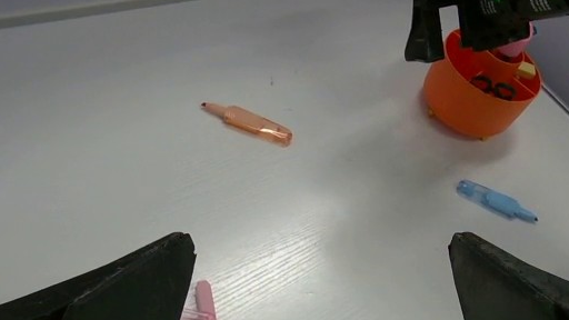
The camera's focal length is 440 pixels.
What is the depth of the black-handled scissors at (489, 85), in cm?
59.3
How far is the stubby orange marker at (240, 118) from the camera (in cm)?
53.6
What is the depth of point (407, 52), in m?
0.490
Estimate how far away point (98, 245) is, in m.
0.411
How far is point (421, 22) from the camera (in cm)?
44.6
